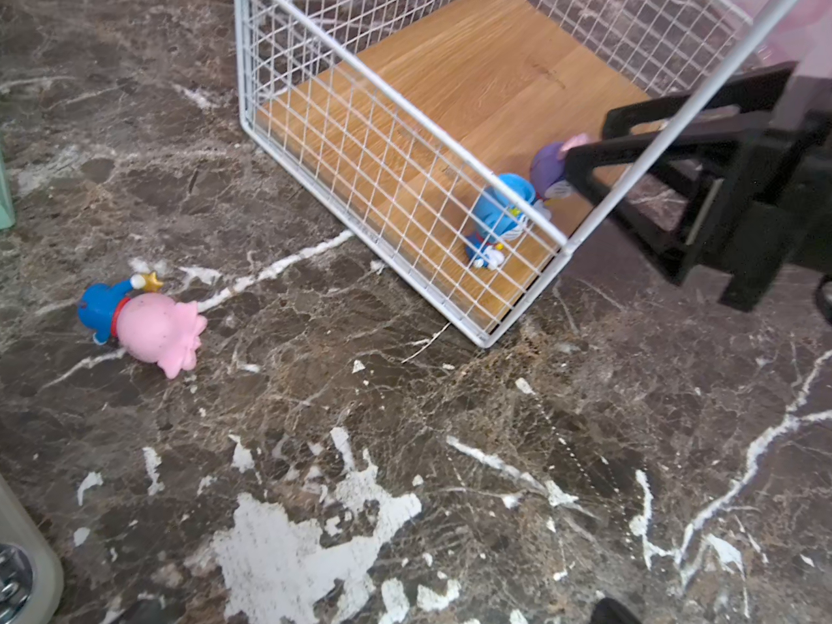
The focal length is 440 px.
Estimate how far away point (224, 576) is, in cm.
17.9
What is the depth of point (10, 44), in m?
0.260
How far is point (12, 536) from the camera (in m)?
0.161
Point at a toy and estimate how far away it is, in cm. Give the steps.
Location: (159, 327)
Edge pixels: (128, 351), (160, 285)
Size in the image = sqrt((160 - 128)**2 + (351 - 285)**2) = 73 px
True size ~ 3.1 cm
Distance = focal length * true size / size in the image = 440 * 3.1 / 73 = 18.7 cm
